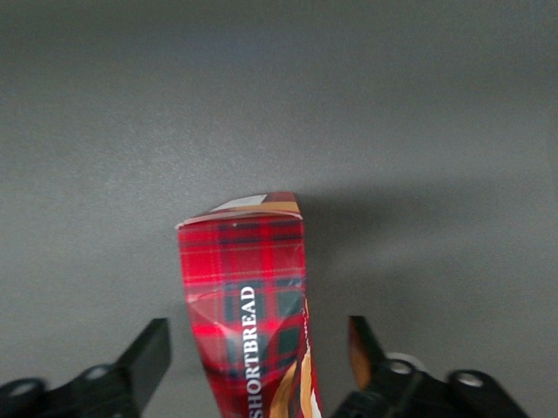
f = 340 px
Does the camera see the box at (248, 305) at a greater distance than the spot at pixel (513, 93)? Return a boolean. False
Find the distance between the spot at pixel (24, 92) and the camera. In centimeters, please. 20.3 cm.
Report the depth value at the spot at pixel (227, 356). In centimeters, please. 11.2 cm.
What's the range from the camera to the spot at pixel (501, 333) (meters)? 0.227 m.
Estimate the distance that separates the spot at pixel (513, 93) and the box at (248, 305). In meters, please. 0.216 m.
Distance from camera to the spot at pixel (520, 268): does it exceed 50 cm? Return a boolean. False
